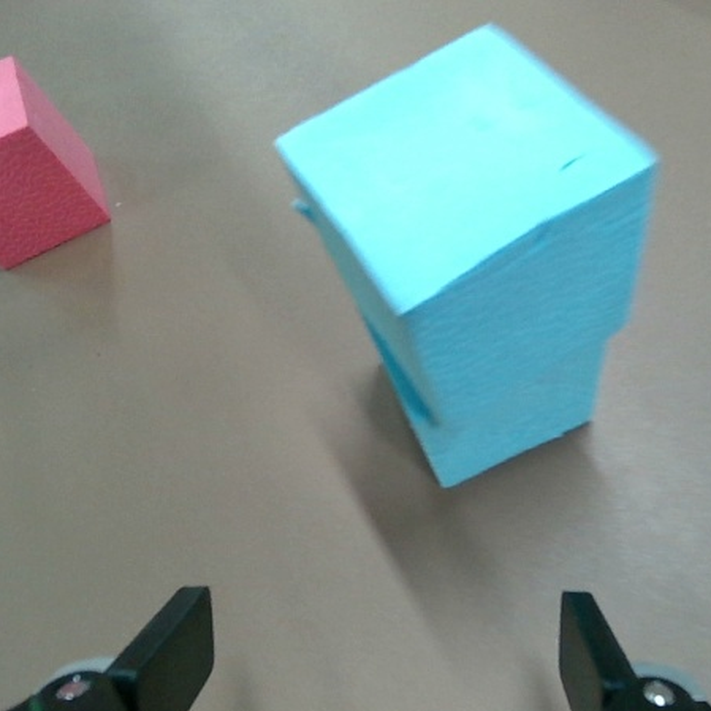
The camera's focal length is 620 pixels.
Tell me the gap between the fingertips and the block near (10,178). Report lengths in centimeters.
25.8

